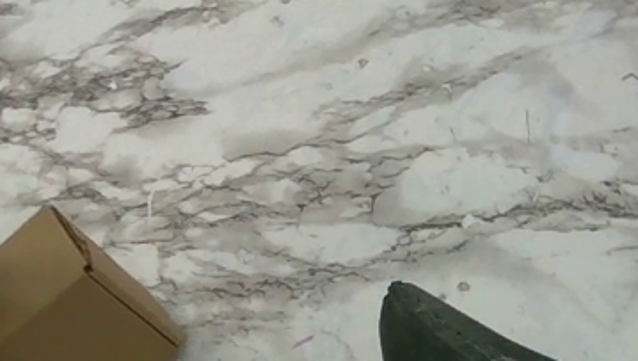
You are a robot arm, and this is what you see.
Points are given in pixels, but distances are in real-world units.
The point at (86, 127) and the point at (580, 77) are 12.5 in apart.
The point at (420, 104) lies at roughly 18.3 in from the camera.
The estimated depth of the point at (153, 32) from the camera is 22.5 in.
From where the picture was taken, the point at (580, 77) is about 17.5 in away.
The Euclidean distance from the point at (128, 290) to the point at (212, 336) measures 2.6 in.
